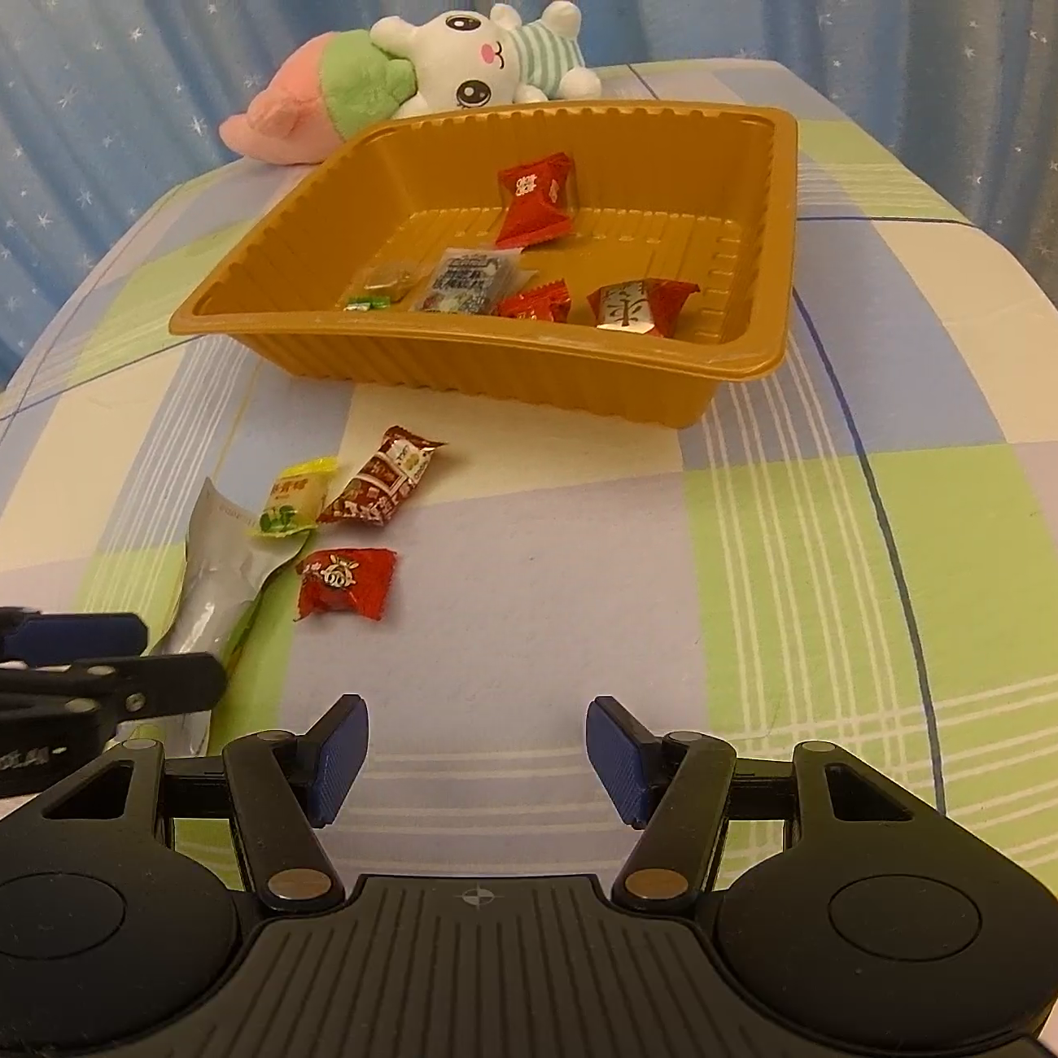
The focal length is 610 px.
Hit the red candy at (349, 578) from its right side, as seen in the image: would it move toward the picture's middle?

No

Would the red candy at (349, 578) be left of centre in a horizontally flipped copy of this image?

No

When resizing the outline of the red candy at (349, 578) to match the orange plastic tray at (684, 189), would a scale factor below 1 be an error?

Yes

